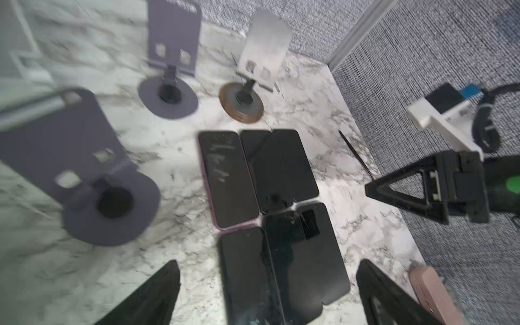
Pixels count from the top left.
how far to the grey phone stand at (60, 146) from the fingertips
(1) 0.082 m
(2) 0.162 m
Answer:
2
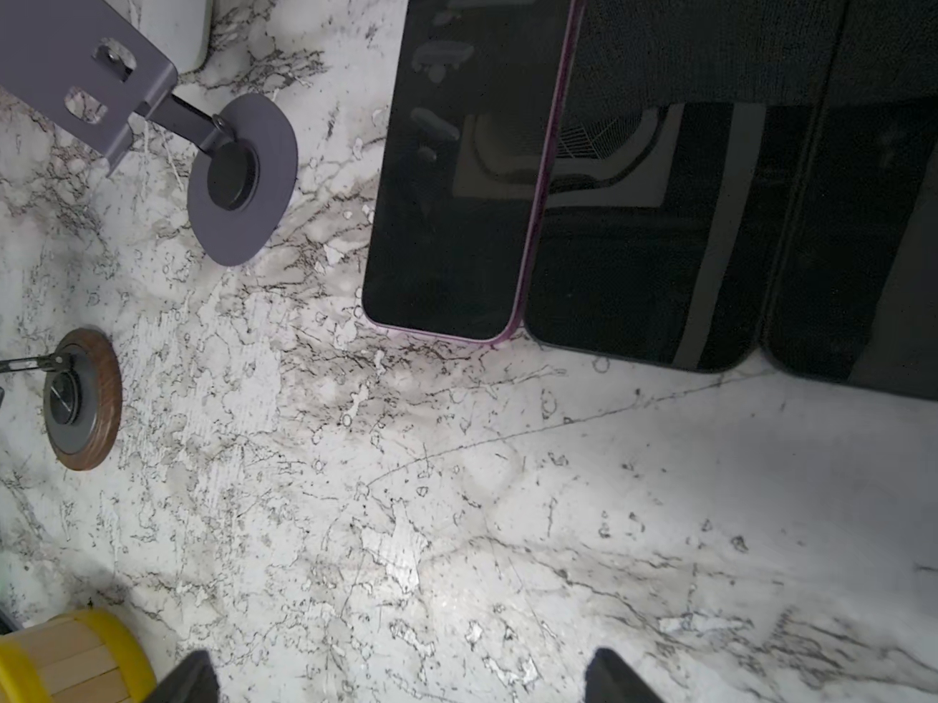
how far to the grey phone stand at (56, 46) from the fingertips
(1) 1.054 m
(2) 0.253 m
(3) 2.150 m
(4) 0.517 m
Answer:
2
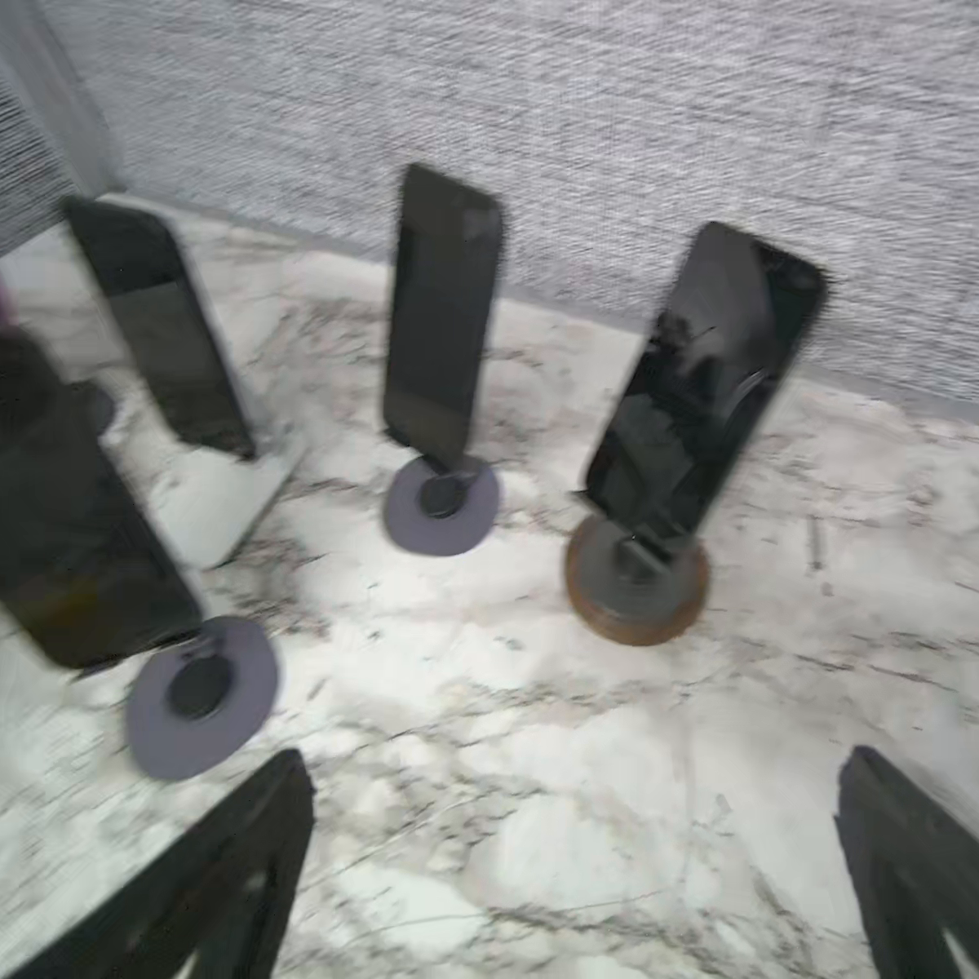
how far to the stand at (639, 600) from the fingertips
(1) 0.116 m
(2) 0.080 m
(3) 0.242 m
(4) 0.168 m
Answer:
3
